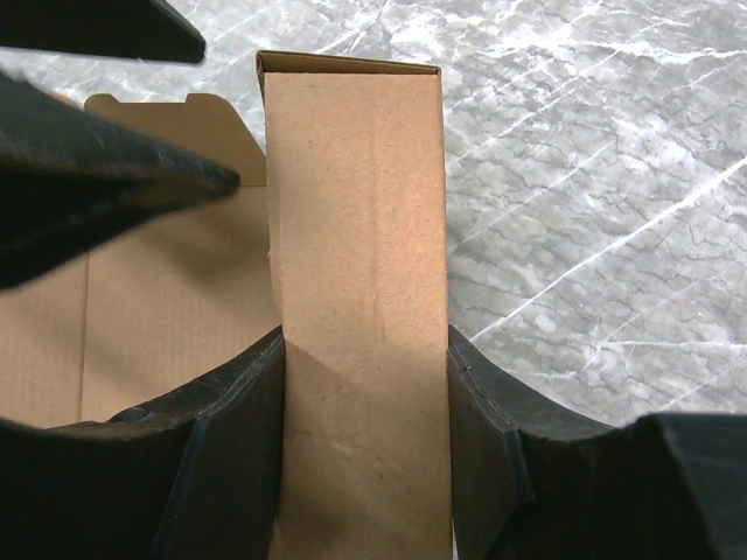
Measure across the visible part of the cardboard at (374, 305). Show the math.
Physical size: about 4.4 cm
Opposite edges: (279, 308), (446, 303)
Size in the image = sqrt((446 - 279)^2 + (308 - 303)^2) = 167 px
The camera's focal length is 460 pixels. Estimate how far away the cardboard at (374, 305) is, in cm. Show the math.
Distance = focal length * physical size / size in the image = 460 * 4.4 / 167 = 12.1 cm
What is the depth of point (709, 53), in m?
0.23
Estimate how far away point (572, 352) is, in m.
0.21
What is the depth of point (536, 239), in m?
0.22
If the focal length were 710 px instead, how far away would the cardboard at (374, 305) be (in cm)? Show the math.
Distance = focal length * physical size / size in the image = 710 * 4.4 / 167 = 18.7 cm
